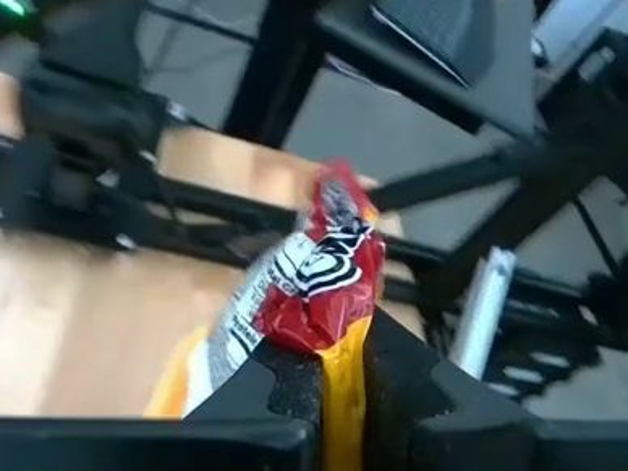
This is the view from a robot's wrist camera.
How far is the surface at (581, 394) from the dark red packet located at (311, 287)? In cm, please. 191.3 centimeters
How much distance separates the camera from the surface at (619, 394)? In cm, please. 181.1 centimeters
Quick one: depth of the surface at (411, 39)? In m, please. 0.761 meters
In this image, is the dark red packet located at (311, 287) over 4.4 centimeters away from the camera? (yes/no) Yes
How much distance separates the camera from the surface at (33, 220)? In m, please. 0.400 meters
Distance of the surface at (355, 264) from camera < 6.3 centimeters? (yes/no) No
